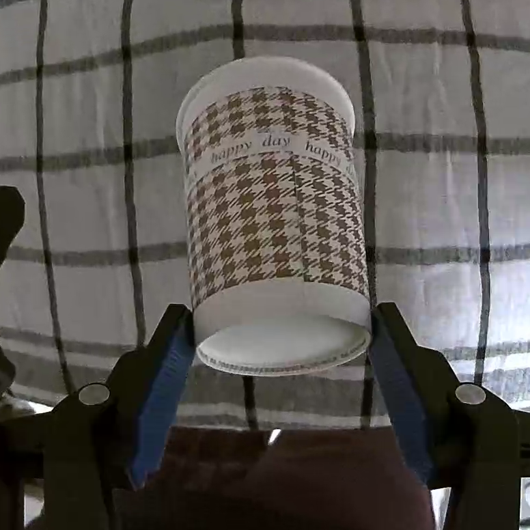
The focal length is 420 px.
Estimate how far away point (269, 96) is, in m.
0.131
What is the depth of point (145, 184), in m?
0.205
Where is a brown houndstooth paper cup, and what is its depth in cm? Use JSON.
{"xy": [275, 207], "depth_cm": 11.3}
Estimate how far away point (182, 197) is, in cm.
20.3
